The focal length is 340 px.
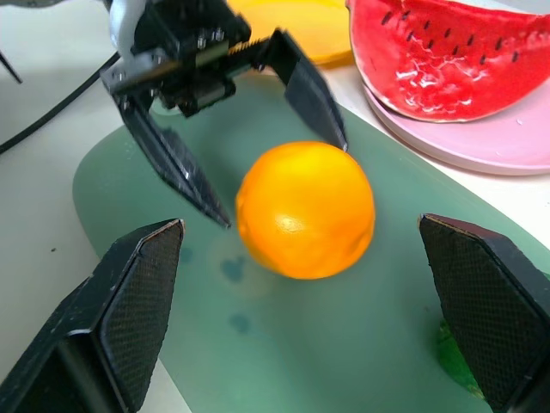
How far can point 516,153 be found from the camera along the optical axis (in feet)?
0.804

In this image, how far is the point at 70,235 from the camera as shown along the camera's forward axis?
0.690 ft

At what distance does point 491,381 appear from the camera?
68 mm

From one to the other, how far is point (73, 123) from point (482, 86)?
32.1 cm

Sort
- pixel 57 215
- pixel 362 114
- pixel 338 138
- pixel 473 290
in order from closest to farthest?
1. pixel 473 290
2. pixel 338 138
3. pixel 57 215
4. pixel 362 114

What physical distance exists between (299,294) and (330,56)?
22.6cm

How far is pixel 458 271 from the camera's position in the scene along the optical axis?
79mm

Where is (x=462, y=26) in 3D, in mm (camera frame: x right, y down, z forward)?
(134, -126, 236)

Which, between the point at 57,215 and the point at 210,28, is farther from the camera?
the point at 57,215

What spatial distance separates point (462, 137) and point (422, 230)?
0.664 feet

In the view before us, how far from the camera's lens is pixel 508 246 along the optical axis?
70mm

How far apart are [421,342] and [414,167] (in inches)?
4.90

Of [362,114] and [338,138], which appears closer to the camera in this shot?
[338,138]

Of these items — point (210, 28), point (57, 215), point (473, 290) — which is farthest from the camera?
point (57, 215)

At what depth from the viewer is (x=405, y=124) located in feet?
0.884

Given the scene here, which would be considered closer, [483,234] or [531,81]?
[483,234]

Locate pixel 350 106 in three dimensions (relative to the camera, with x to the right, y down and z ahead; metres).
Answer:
(0.067, -0.085, 0.288)

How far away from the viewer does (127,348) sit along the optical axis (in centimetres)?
6.2

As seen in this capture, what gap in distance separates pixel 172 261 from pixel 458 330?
0.239 feet

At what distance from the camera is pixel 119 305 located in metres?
0.060

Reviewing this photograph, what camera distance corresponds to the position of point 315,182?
0.517ft

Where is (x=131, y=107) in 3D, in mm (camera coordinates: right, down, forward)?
(-64, -45, 156)

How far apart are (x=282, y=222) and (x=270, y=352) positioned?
68 millimetres
